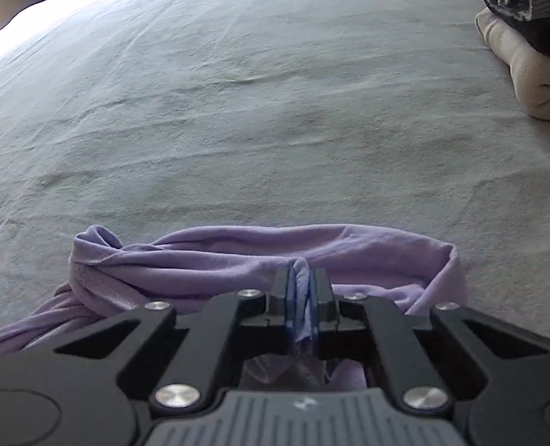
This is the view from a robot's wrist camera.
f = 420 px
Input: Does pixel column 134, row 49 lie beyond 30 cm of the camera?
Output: Yes
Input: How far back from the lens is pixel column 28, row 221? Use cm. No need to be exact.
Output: Approximately 32 cm
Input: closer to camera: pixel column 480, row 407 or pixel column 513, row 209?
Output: Pixel column 480, row 407
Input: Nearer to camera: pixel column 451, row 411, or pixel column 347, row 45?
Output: Pixel column 451, row 411
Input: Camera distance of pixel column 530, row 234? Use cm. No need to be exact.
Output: Approximately 19 cm
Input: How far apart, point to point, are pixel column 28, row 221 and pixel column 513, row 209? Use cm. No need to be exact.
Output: Approximately 36 cm
